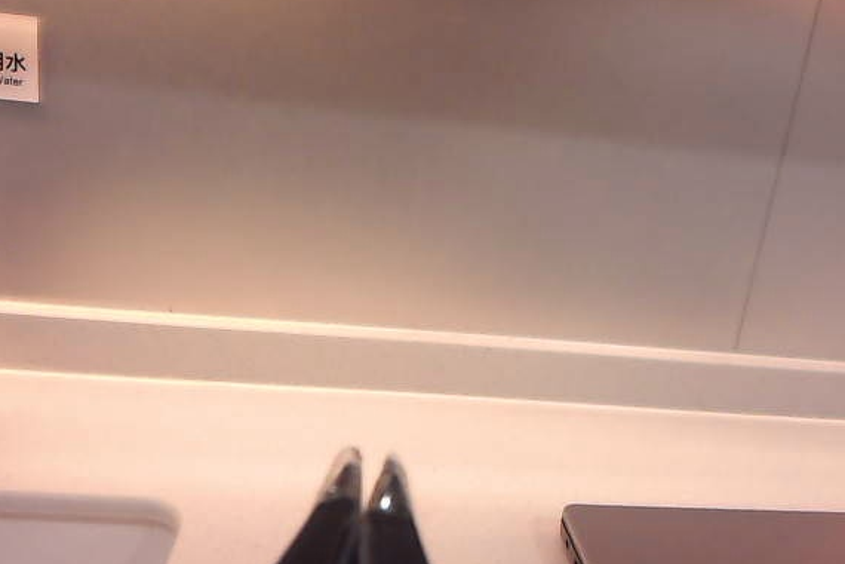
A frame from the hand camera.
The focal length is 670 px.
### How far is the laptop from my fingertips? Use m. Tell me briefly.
From the fingertips, the distance to the laptop comes to 0.394 metres.

